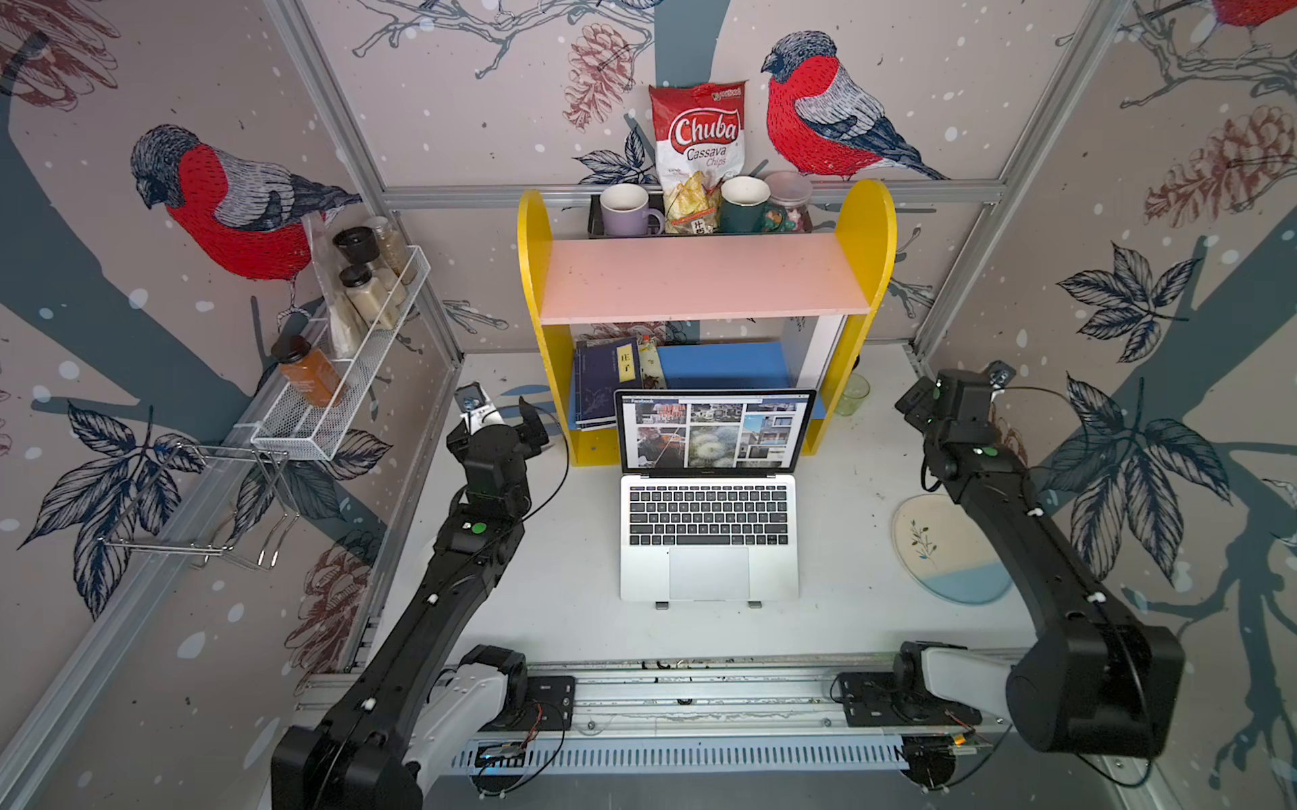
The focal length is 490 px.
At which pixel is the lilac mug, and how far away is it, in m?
(625, 211), 0.824 m
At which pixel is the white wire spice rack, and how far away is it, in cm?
(367, 278), 76.5 cm
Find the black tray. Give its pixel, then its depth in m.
(595, 221), 0.869 m
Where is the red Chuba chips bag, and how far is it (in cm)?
(698, 127), 79.4 cm
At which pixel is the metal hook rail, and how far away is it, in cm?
(205, 503), 56.8 cm
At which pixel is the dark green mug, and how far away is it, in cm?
(745, 196), 86.3 cm
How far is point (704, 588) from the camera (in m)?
0.842
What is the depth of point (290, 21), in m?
0.719
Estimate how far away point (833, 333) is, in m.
0.837
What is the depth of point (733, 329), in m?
1.258
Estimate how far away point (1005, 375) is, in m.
0.673
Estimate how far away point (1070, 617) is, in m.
0.419
